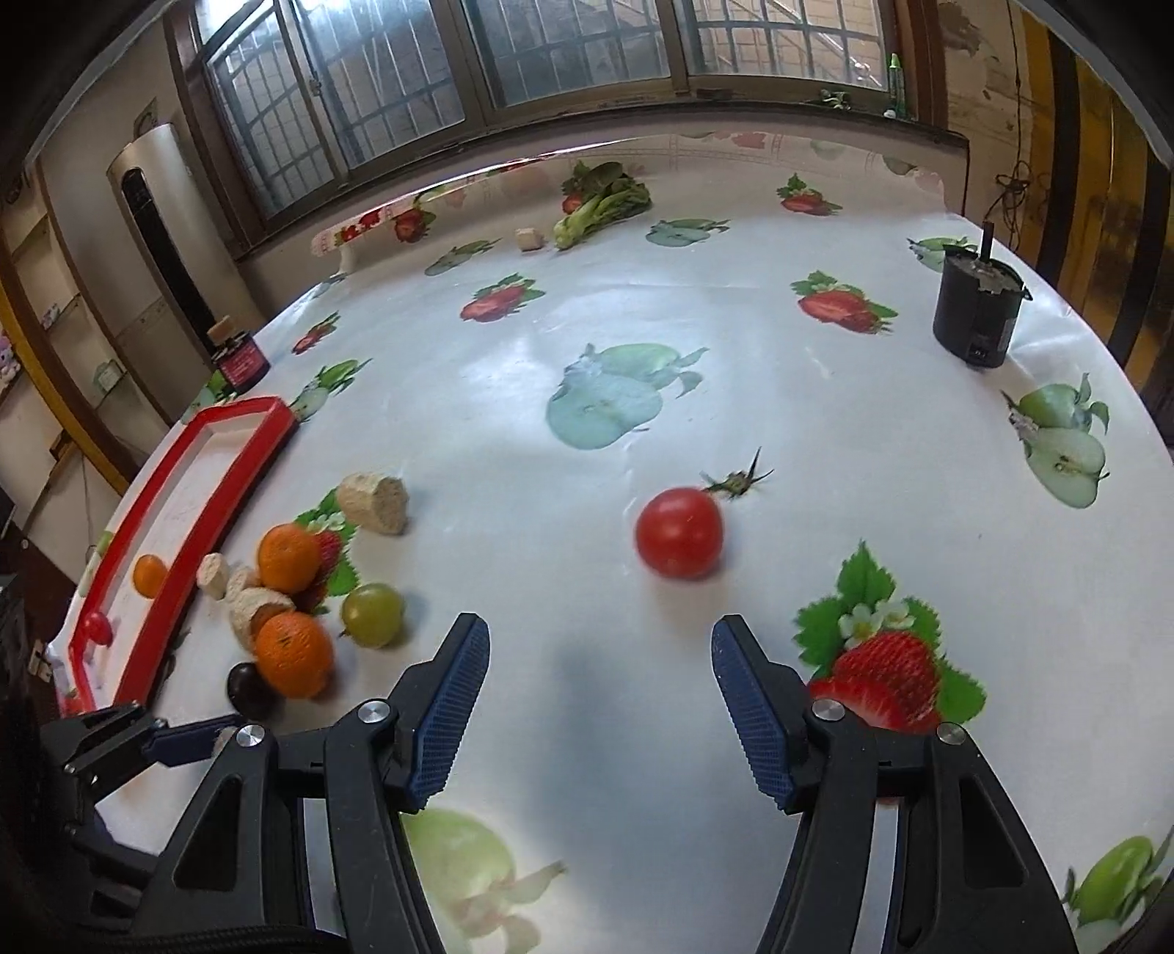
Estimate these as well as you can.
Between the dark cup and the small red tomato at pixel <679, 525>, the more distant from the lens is the dark cup.
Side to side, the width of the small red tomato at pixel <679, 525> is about 0.03 m.
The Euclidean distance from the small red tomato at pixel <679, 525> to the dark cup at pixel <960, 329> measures 0.23 m.
